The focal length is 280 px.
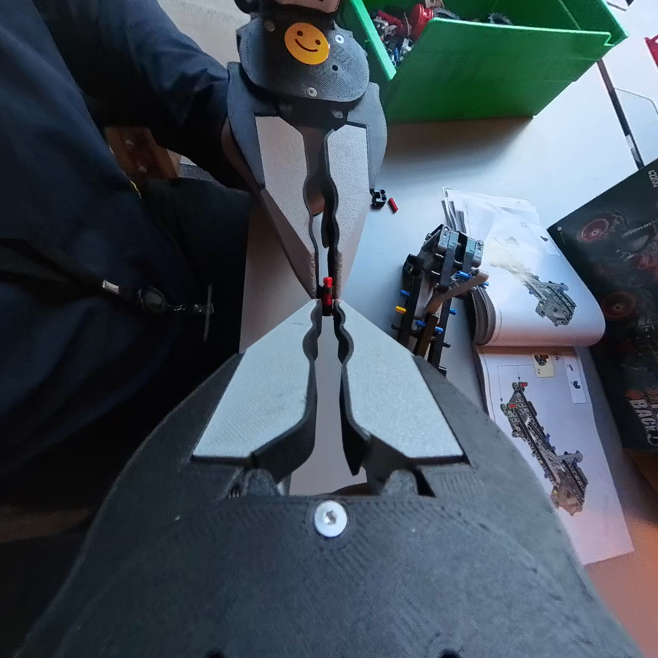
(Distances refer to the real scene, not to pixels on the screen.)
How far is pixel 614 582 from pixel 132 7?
63.7 cm

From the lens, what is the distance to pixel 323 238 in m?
0.204

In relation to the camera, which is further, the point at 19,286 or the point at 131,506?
the point at 19,286

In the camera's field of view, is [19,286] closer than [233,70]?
No

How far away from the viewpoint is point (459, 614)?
0.130ft

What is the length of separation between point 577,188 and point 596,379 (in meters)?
0.273

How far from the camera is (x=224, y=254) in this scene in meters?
0.407

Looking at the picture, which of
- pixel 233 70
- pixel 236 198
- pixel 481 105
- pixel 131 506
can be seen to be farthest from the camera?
pixel 236 198

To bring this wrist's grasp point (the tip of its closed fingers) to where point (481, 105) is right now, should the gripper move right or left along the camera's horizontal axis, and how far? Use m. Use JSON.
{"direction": "right", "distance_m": 0.195}

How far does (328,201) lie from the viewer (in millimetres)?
166

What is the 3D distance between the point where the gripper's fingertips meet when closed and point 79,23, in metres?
0.322

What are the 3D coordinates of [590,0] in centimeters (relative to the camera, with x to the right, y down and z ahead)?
(31.8, -39.9, 33.6)

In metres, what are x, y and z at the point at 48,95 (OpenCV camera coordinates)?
(-0.195, -0.163, 0.193)

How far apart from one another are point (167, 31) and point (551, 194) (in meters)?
0.461

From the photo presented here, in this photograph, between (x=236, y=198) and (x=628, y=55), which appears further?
(x=628, y=55)

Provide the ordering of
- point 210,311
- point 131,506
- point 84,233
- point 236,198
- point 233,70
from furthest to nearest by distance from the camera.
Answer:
point 236,198 > point 210,311 > point 84,233 > point 233,70 > point 131,506

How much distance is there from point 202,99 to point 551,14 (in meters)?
0.486

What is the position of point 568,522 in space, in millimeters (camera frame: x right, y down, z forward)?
(214, 173, 247)

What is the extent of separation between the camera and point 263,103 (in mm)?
152

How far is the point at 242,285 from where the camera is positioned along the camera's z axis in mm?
404

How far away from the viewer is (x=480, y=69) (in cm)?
29.9

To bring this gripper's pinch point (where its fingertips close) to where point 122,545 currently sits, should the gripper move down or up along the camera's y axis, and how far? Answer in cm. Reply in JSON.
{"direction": "down", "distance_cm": 5.3}

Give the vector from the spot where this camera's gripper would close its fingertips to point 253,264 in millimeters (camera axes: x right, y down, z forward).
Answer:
(-68, -44, 96)

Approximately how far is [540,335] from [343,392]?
26.7cm

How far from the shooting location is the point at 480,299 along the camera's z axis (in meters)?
0.267

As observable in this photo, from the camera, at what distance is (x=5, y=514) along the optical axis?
302 millimetres

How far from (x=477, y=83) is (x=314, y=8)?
0.262 meters
